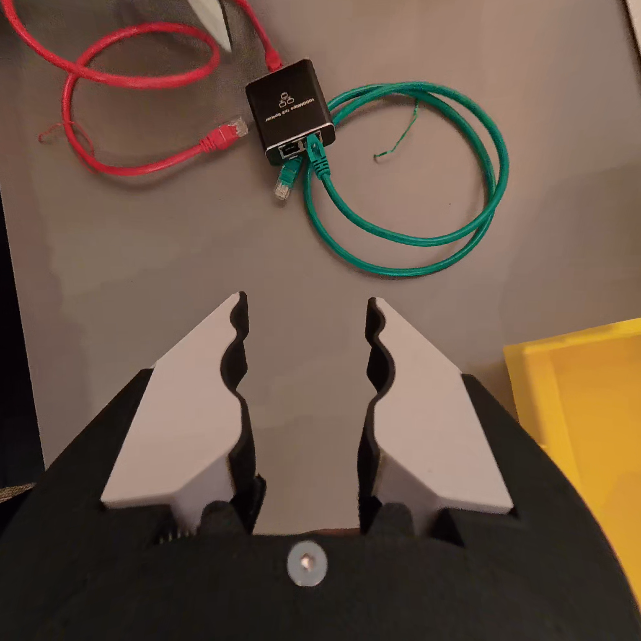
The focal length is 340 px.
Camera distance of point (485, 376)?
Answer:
Seen from the camera, point (485, 376) lies at a depth of 10.3 inches.
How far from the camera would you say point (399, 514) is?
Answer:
The photo places point (399, 514) at a depth of 2.3 inches.
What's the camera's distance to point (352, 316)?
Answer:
The photo places point (352, 316) at a depth of 10.5 inches.
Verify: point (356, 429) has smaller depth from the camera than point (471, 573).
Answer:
nope
